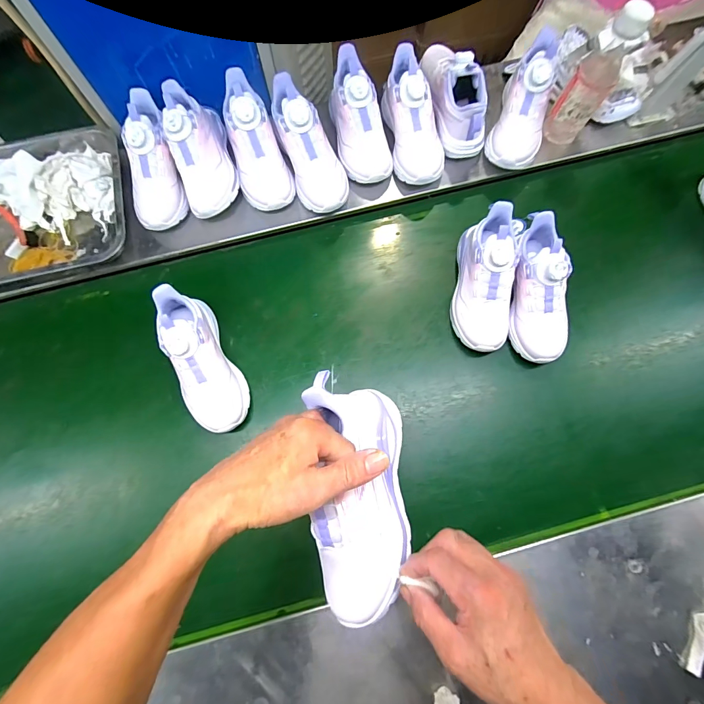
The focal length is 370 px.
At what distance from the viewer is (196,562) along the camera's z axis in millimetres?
240

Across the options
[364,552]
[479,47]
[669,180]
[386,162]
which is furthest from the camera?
[479,47]

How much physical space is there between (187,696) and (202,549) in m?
0.401

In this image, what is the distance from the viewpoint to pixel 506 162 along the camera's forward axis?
2.028 ft

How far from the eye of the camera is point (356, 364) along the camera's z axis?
59.0 centimetres

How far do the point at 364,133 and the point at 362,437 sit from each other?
0.498 meters

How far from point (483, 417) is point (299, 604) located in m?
0.376

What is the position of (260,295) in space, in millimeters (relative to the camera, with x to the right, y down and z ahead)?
(-151, -94, 612)

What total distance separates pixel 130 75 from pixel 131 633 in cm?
71.8

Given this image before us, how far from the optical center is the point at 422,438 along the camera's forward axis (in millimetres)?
552

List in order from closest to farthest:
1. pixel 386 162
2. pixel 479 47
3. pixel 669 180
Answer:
1. pixel 386 162
2. pixel 669 180
3. pixel 479 47

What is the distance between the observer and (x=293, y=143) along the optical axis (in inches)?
22.59

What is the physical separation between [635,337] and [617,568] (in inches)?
13.79

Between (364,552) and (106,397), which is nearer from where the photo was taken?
(364,552)

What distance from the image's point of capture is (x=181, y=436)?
0.600 m

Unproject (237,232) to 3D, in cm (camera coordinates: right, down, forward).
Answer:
(-20.2, -21.0, 64.8)

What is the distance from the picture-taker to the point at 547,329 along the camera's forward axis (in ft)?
1.825

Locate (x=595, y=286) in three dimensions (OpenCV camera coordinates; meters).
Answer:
(0.416, -0.112, 0.628)

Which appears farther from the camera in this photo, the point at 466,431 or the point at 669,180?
the point at 669,180

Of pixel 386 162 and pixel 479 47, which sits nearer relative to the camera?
pixel 386 162

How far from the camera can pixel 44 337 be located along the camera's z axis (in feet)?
1.937

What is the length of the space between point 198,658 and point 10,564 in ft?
1.060

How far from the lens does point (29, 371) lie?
0.577 m
